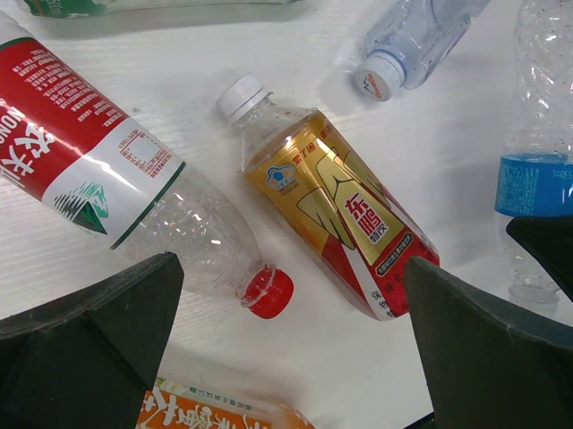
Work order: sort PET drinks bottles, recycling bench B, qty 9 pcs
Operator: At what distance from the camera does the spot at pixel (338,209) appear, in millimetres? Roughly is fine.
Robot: 230 mm.
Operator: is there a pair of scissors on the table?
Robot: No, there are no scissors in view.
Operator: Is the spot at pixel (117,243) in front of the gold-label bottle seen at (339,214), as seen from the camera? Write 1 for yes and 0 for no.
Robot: 1
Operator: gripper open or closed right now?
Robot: It's open
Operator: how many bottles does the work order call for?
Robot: 9 pcs
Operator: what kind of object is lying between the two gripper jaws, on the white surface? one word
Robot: Bottle
